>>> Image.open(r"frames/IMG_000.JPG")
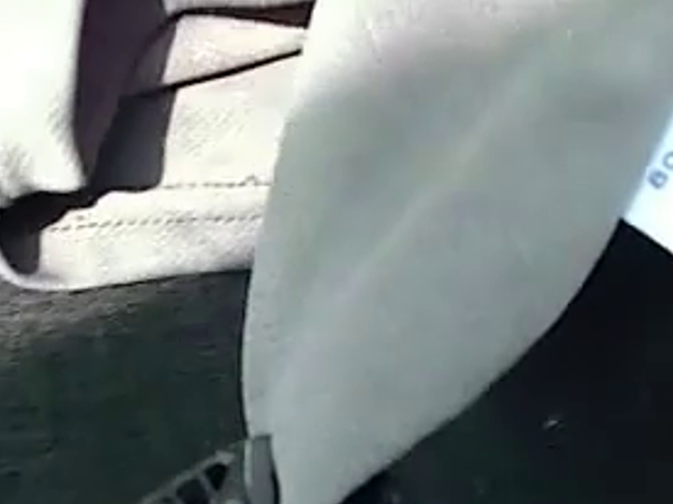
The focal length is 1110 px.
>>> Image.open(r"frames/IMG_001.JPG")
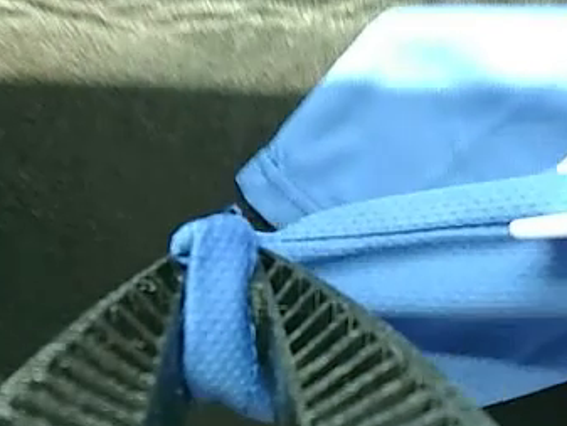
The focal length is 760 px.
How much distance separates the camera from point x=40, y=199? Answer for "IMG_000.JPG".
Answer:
225mm
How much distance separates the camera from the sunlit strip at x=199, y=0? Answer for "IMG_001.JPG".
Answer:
296mm
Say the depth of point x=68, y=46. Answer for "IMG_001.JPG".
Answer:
307mm
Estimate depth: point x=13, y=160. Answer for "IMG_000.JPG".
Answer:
213mm
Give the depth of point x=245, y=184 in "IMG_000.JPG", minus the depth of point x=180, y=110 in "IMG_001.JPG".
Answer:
-82mm
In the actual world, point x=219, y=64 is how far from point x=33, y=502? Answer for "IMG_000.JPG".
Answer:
110mm
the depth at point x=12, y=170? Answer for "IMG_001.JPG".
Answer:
319mm
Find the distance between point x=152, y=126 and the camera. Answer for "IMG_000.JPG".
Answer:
220mm
